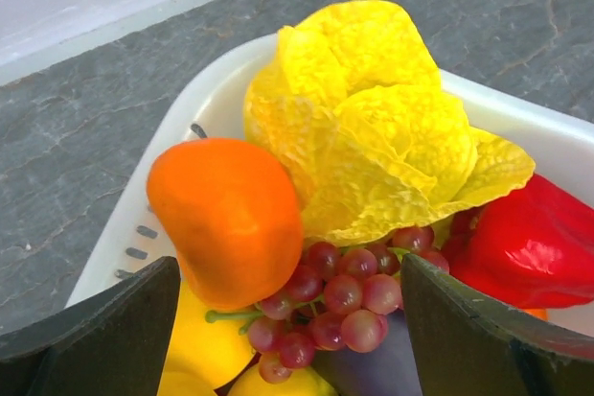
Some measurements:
quick one: does the white basket at x=590, y=162 move right or left to get to the orange toy fruit at x=220, y=191? -> left
Is the orange toy fruit at x=220, y=191 too wide to grasp if the fingers open to 0.12 m? (yes/no) -> no
